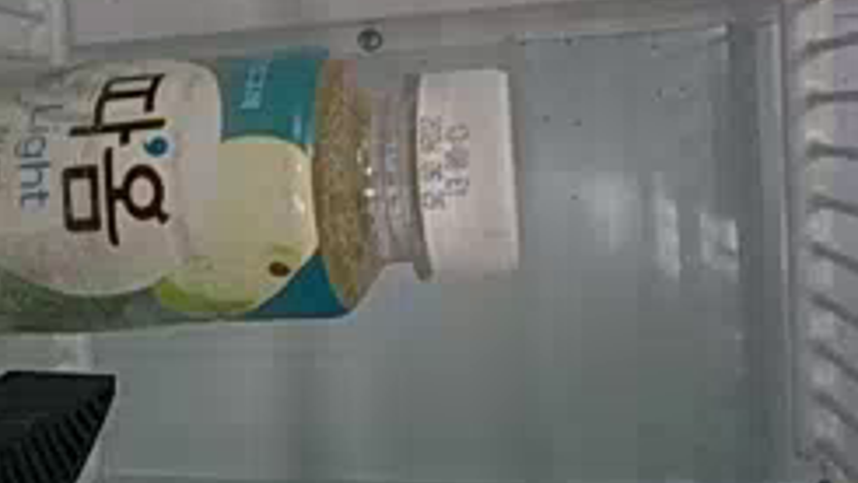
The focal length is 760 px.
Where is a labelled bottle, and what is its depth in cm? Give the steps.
Position in the image: (127, 194)
Opposite edges: (121, 64), (136, 323)
Size in pixels = sqrt((136 - 121)^2 + (323 - 64)^2) = 259 px
True size: about 5.0 cm
Depth = focal length * true size / size in pixels = 760 * 5.0 / 259 = 14.7 cm
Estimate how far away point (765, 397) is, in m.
0.283
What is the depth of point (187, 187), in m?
0.133
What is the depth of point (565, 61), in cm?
29.0
